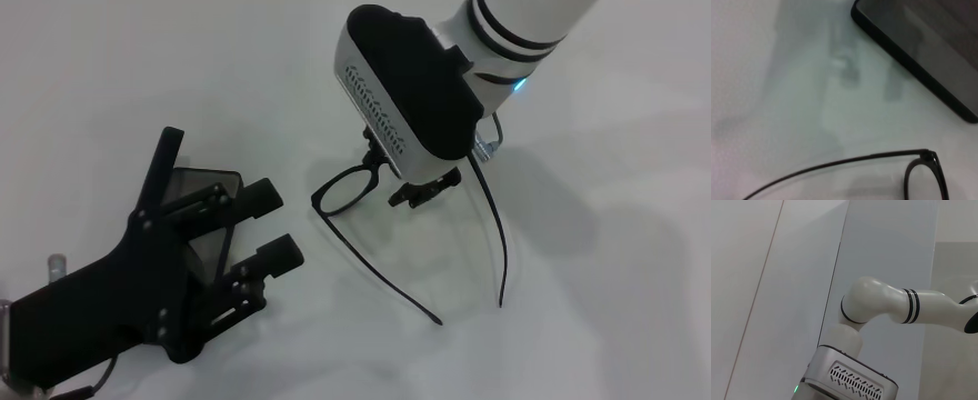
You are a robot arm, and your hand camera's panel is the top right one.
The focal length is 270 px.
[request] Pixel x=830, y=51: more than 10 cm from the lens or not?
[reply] Yes.
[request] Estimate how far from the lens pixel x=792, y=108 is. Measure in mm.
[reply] 212 mm or so.
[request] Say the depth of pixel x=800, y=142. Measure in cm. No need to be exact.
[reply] Its depth is about 21 cm.
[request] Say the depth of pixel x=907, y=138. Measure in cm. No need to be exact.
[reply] Estimated at 23 cm.
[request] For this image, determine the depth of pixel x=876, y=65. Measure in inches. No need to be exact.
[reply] 10 in or so.
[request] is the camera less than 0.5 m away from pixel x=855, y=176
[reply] Yes.
